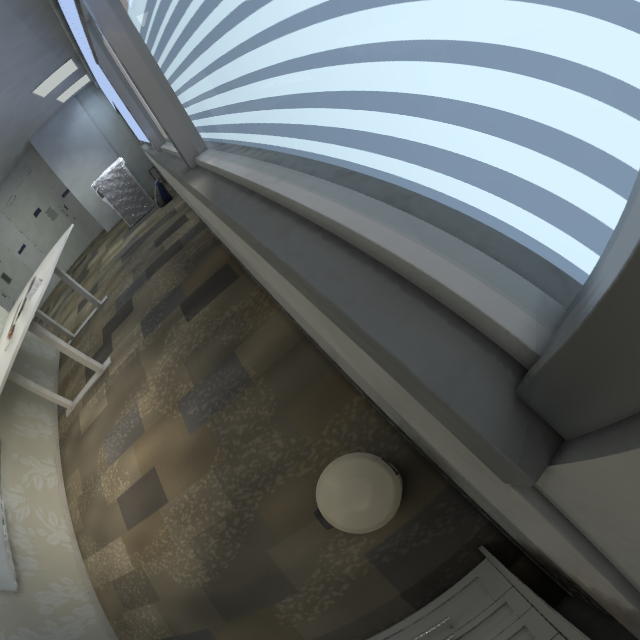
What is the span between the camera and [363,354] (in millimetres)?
423

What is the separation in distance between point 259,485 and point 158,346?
1.27 metres

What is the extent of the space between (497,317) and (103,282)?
4014 mm

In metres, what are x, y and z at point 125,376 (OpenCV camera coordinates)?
(-1.515, 0.440, 1.742)

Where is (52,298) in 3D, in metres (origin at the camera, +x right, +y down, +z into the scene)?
(-5.578, -0.448, 3.793)

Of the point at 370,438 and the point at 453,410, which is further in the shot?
the point at 370,438

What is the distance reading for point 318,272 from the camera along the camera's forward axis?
372 millimetres

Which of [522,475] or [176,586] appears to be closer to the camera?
[522,475]

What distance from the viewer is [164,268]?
91.39 inches

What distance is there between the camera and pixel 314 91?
4.70m

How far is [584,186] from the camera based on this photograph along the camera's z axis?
6.630 ft

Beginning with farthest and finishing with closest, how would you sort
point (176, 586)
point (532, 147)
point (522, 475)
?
1. point (532, 147)
2. point (176, 586)
3. point (522, 475)

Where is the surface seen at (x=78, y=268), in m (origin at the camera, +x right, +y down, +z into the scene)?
(-4.649, -0.991, 3.794)

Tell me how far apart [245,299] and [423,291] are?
5.050 ft

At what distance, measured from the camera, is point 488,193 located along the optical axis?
357.5cm

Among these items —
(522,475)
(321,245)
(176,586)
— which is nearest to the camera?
(522,475)

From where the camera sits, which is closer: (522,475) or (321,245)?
(522,475)

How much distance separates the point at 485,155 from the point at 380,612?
4.93 m

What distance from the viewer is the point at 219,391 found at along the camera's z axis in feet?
4.65

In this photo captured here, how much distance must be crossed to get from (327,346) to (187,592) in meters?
1.54

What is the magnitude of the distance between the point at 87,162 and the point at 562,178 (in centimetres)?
734.5

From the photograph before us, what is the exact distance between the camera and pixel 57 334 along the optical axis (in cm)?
275.6

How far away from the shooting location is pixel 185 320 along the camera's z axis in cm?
181.4
